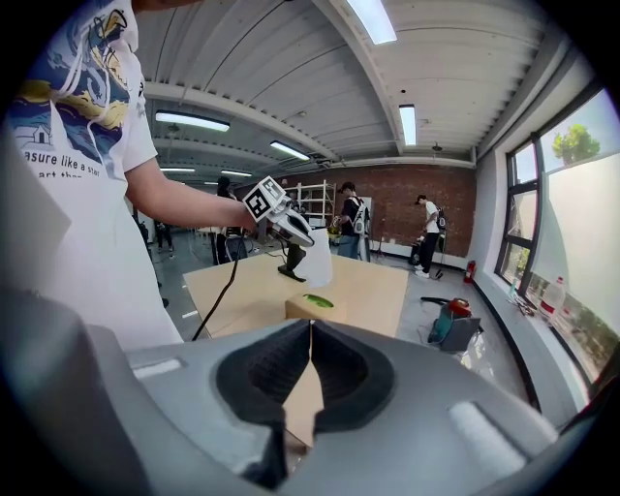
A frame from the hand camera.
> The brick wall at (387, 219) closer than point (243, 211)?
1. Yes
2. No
2
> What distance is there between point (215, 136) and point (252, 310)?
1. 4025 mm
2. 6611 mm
1
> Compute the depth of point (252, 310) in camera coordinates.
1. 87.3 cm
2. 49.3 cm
2
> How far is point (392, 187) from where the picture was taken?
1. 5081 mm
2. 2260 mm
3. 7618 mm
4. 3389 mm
4
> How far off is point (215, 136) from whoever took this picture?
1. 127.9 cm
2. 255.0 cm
2
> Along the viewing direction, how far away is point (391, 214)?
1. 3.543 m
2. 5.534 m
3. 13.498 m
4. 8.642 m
1
